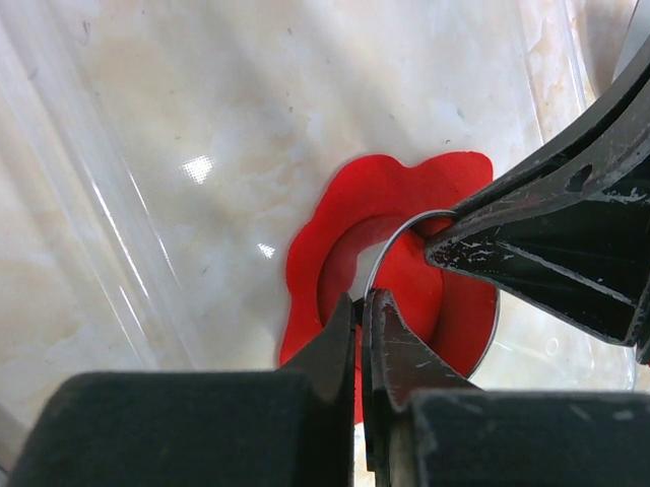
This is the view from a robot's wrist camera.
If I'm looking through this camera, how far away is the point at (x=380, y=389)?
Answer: approx. 7.4 centimetres
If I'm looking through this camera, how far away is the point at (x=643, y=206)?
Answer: approx. 11.1 centimetres
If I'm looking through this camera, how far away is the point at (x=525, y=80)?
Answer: approx. 23.6 centimetres
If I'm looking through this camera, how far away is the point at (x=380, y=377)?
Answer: approx. 8.0 centimetres
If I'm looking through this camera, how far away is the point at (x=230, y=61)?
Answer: approx. 15.3 centimetres
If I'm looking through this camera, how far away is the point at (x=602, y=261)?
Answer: approx. 13.1 centimetres
